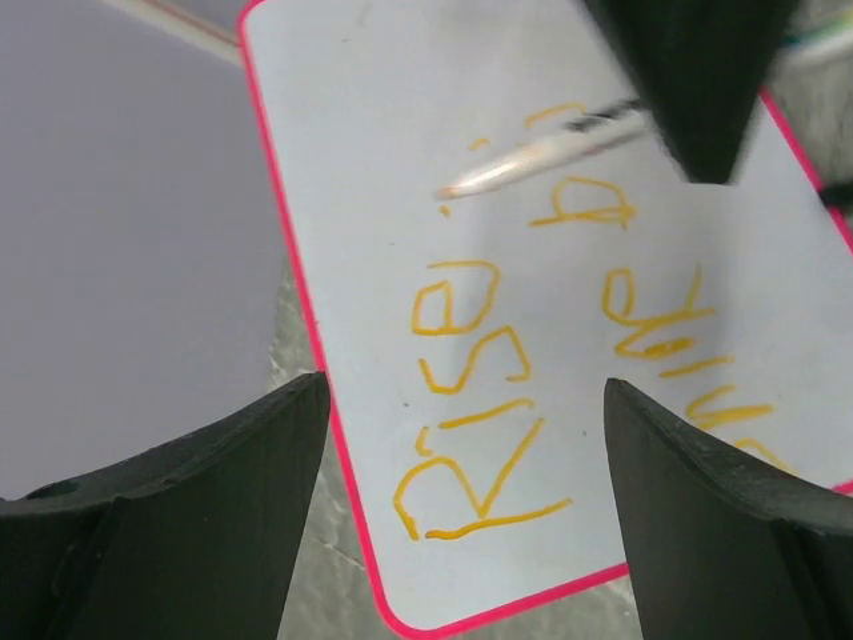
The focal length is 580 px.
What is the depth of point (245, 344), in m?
0.645
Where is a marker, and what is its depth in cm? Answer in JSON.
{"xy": [609, 119], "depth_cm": 14.7}
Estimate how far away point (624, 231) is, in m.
0.321
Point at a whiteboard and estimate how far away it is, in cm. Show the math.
Location: (605, 272)
Endpoints: (312, 328), (819, 204)
Size in pixels = √((819 - 312)² + (328 - 204)²) = 522 px
Real size ≈ 29.1 cm
Distance = focal length · real size / size in pixels = 580 · 29.1 / 522 = 32.3 cm
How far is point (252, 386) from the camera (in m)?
0.658
